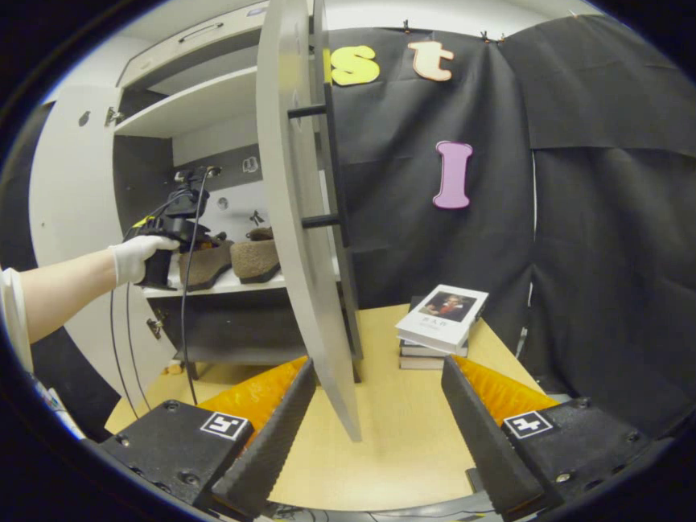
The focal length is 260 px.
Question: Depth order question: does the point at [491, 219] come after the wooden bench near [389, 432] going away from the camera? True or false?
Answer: true

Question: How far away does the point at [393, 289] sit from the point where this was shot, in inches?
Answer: 39.8 in

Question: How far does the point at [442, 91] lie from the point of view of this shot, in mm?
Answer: 755 mm

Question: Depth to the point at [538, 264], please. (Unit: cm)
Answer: 86.4 cm

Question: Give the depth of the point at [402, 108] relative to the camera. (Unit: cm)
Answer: 79.2 cm

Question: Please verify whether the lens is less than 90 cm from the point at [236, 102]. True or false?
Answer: true

